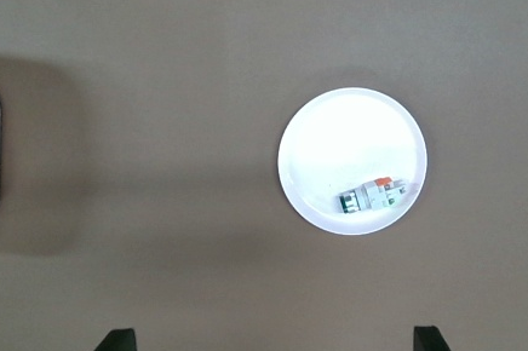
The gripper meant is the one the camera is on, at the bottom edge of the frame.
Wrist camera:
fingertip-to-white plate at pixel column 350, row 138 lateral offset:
right by 7.0 centimetres
